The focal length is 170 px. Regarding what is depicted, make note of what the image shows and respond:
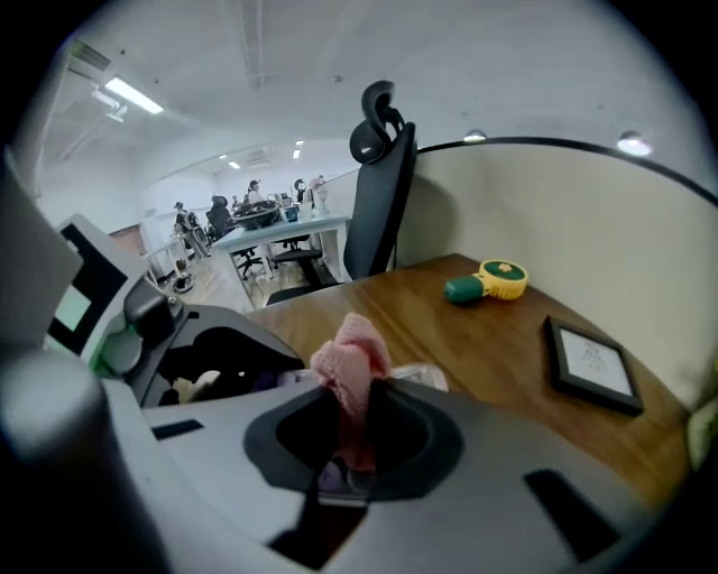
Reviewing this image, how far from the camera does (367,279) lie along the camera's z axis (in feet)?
0.98

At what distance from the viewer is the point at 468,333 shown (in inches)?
6.94

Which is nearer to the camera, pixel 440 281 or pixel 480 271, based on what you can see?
pixel 480 271

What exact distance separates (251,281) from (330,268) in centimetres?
111.2

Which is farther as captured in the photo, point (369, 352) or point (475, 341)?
point (475, 341)

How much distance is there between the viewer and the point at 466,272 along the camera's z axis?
11.81 inches

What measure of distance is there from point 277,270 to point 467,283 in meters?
2.47

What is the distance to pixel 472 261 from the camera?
0.34m

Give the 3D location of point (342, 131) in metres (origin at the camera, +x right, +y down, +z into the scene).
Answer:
(-0.360, -3.353, 2.826)

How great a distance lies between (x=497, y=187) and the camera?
0.25 meters

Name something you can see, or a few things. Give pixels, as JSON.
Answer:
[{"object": "bunched pink cloth", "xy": [350, 363]}]

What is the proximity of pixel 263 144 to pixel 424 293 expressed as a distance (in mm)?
4572

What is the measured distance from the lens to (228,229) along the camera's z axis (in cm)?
180.6

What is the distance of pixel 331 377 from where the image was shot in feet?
0.24

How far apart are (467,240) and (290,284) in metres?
1.92

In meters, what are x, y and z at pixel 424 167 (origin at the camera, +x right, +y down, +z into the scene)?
(0.181, -0.340, 0.397)

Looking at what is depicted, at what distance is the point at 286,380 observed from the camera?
11.8 centimetres

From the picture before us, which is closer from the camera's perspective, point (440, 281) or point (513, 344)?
point (513, 344)
